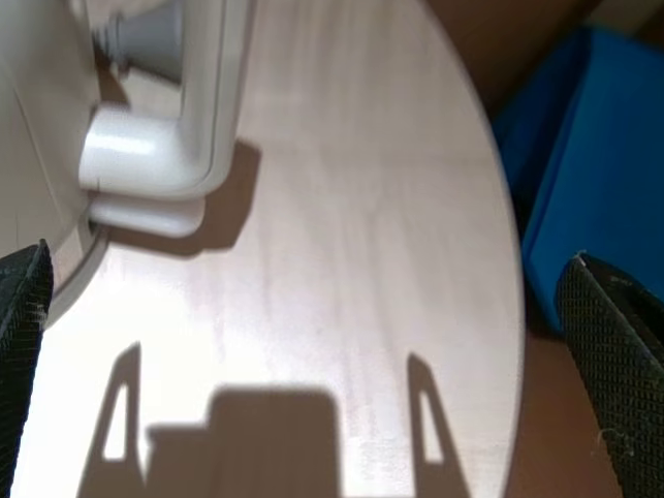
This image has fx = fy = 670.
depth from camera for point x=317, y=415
22.6 cm

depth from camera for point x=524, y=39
68.1 cm

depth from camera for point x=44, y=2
14.5 cm

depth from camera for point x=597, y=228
52.0 cm

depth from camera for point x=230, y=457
21.5 cm

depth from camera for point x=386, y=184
27.1 cm

